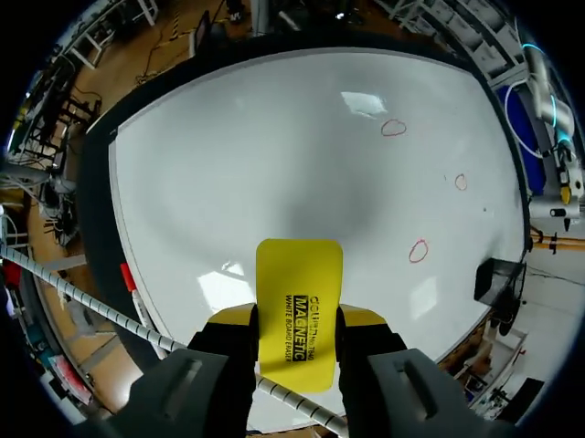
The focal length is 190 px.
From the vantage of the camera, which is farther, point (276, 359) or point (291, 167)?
point (291, 167)

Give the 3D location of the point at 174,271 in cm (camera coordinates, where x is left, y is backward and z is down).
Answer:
(14.0, -18.2, 5.5)

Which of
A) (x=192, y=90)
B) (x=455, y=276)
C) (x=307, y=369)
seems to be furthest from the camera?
(x=455, y=276)

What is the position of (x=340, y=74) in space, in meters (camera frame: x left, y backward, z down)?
(-0.059, -0.200, -0.204)

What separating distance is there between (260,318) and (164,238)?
16.3cm

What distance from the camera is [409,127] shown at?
0.211 metres

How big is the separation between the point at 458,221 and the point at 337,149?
221mm

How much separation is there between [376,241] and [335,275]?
134 mm

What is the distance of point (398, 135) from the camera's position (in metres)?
0.209

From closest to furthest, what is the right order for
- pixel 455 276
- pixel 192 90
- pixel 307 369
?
pixel 307 369 < pixel 192 90 < pixel 455 276

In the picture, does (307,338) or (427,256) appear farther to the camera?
(427,256)

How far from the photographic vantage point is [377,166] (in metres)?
0.205

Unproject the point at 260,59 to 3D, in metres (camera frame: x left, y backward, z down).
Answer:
(0.051, -0.189, -0.223)

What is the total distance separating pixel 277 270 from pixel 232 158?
14.6 cm

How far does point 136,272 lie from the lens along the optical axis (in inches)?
6.90

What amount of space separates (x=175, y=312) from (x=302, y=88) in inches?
12.40

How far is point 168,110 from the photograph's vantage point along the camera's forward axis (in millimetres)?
178

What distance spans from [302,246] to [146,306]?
23.5 cm

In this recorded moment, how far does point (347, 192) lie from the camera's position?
0.202 meters

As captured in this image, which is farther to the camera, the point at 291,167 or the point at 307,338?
the point at 291,167

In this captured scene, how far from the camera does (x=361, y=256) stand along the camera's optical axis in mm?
204

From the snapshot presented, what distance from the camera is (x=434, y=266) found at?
217 mm

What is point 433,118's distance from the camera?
217 mm
